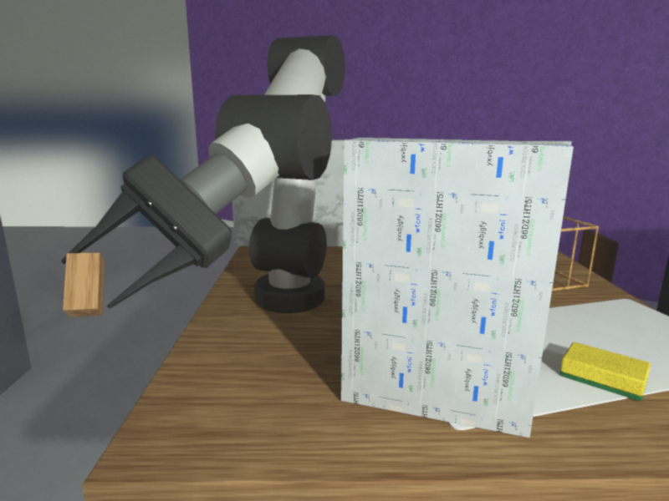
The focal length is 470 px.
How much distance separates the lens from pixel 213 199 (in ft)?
1.543

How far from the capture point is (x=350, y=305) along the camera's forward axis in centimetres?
49.6

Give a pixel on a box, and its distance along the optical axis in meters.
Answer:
(449, 275), 0.454 meters

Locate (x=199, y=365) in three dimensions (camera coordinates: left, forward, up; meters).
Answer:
(0.177, 0.610, -0.151)

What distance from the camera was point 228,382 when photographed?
0.571 m

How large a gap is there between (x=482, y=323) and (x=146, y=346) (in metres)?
2.469

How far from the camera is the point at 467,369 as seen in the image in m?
0.475

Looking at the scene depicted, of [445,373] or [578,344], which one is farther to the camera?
[578,344]

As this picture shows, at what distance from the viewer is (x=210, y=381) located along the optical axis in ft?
1.886

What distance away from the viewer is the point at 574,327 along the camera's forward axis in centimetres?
71.9

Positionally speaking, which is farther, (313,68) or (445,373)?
(313,68)

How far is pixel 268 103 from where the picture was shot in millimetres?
497

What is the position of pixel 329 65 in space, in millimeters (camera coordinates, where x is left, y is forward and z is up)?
(7, 746, 296)

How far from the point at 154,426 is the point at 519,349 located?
0.383 metres

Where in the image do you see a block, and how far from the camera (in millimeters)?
(84, 285), 412 millimeters

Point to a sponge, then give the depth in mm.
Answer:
(605, 370), 552 mm

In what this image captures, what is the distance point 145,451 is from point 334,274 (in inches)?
21.72

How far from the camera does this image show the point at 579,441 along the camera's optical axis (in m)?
0.473

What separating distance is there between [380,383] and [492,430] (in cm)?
12.3
